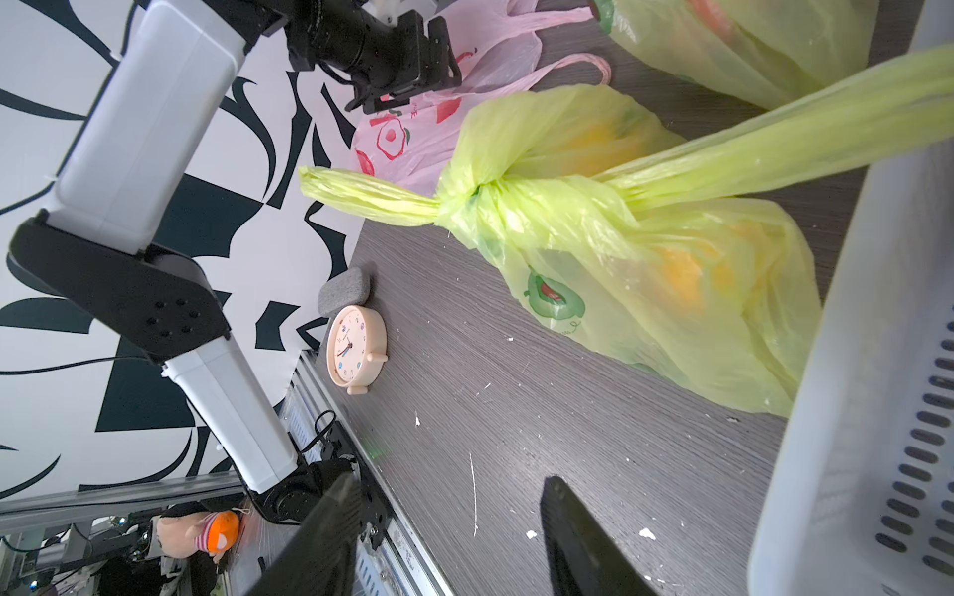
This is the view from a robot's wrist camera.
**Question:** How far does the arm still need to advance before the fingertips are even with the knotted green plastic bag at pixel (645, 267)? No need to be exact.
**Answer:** 8 centimetres

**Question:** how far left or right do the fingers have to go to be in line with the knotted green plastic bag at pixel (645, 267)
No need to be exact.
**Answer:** 8 centimetres right

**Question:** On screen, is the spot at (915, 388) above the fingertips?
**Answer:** yes

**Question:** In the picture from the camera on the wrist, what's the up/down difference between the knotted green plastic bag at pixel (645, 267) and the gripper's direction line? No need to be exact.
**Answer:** 3 centimetres up

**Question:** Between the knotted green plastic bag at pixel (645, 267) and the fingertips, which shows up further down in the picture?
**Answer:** the fingertips

